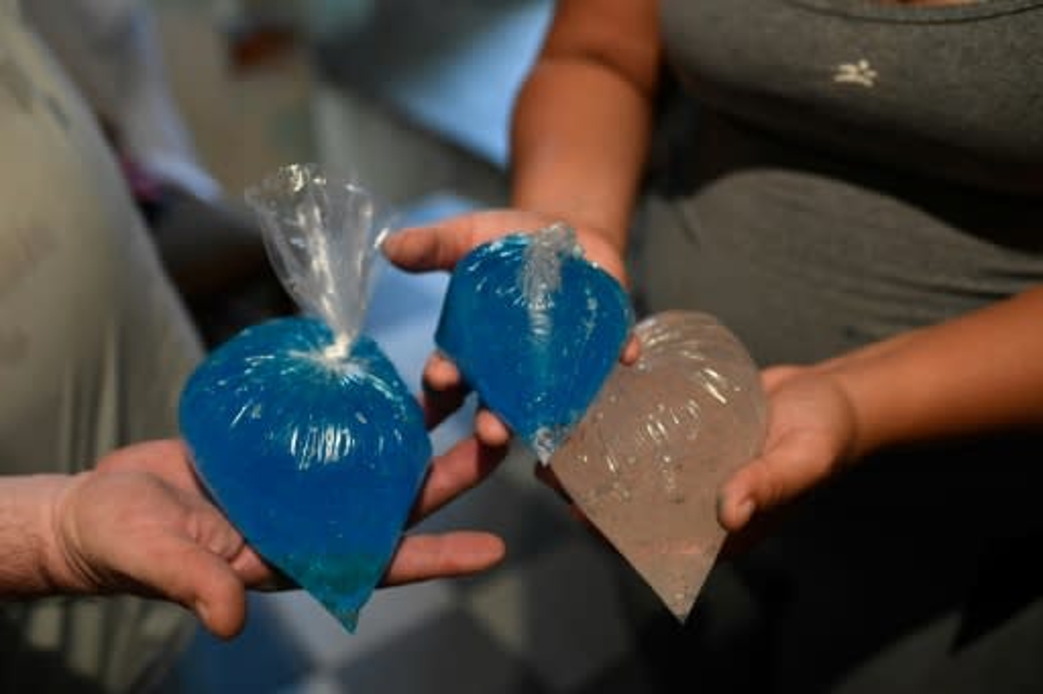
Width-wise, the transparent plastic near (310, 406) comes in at 0.092 m.
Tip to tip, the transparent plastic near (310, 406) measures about 0.185 m.
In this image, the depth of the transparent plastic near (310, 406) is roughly 0.487 m.
